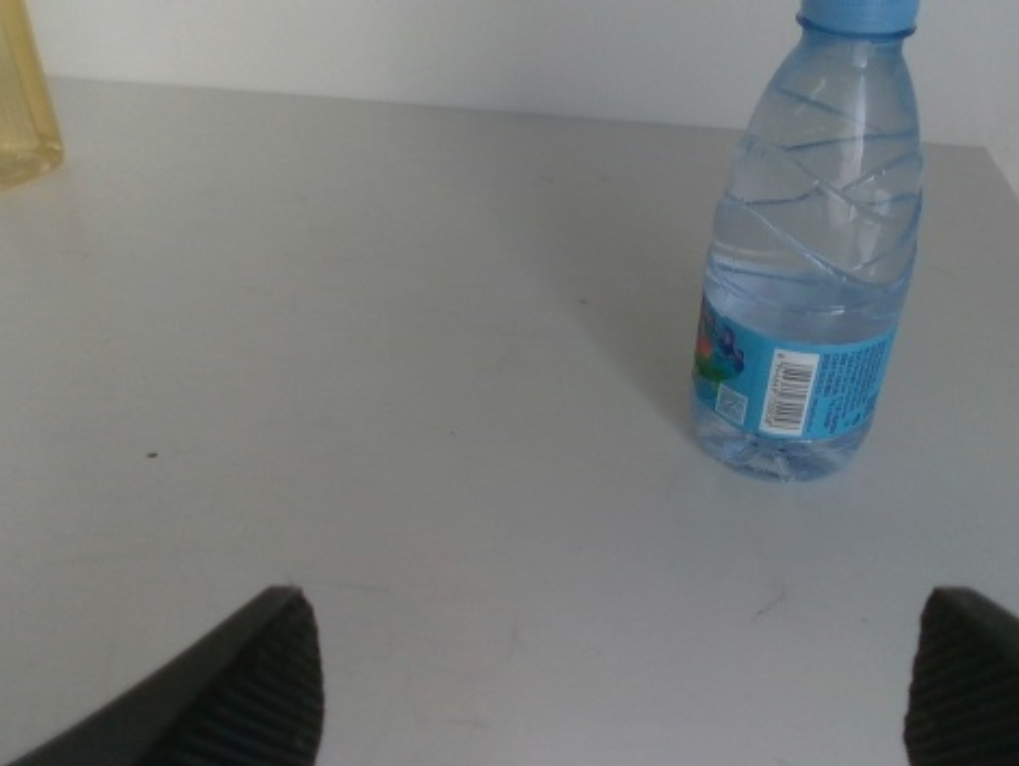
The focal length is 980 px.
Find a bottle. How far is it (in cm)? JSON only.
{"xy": [814, 248], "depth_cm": 28.4}
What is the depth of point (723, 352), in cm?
31.6
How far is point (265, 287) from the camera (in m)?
0.440
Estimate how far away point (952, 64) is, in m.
0.566
